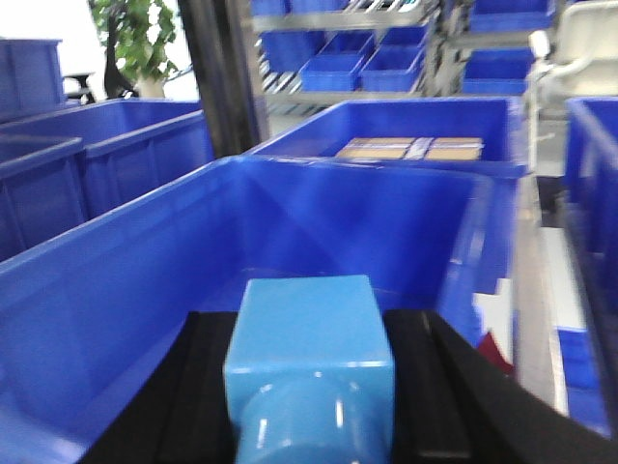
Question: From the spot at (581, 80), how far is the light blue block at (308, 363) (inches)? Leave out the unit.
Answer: 83.0

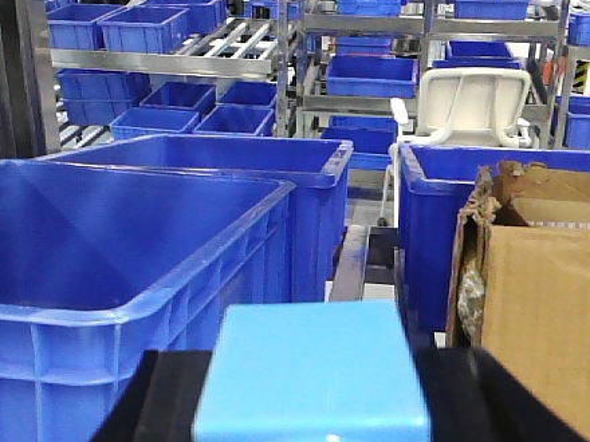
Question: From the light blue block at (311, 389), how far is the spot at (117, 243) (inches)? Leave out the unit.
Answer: 25.4

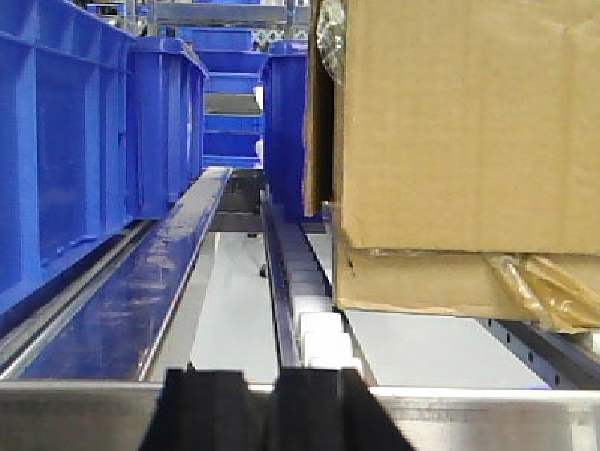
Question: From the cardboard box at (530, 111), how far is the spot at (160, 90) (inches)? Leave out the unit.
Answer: 15.6

